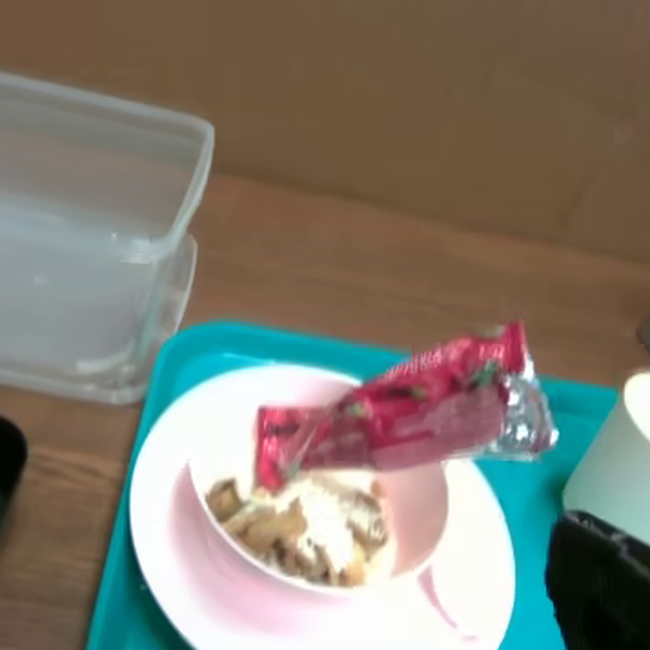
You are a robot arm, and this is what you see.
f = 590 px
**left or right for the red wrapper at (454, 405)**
right

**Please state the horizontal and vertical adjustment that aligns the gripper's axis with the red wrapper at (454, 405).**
7.7 cm right and 6.4 cm down

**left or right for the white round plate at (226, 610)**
left

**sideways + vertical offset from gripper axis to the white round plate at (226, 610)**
1.7 cm left and 14.5 cm down

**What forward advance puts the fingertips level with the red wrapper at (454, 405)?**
13.1 cm

